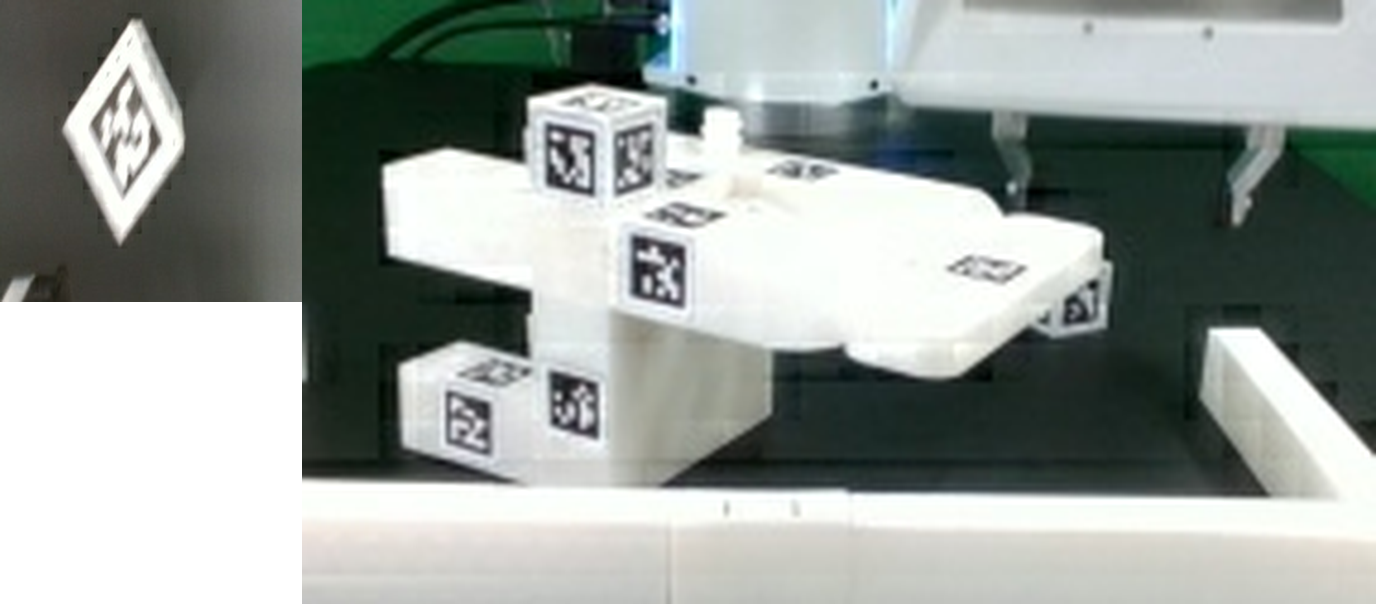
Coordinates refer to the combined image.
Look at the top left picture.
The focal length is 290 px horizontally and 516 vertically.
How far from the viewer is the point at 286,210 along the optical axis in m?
0.14

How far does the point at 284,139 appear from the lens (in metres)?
0.13

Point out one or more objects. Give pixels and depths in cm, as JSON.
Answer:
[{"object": "single black-and-white square tag", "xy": [128, 129], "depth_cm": 10.6}]

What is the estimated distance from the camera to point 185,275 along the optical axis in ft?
0.47

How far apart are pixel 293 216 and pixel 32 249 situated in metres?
0.13

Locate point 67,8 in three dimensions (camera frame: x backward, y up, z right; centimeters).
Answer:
(-13.3, 3.6, -3.7)

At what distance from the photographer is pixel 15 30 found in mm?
135

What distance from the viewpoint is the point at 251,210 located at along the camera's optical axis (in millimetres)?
138

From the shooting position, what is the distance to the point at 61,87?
0.14 meters

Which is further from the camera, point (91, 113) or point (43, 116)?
point (43, 116)

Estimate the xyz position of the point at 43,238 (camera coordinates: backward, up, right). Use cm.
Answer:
(-14.7, -2.4, -5.2)

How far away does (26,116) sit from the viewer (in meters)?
0.14

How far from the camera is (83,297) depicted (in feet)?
0.49

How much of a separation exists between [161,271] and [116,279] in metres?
0.02

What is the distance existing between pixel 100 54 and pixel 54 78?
0.072 ft

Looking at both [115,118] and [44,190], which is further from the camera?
[44,190]
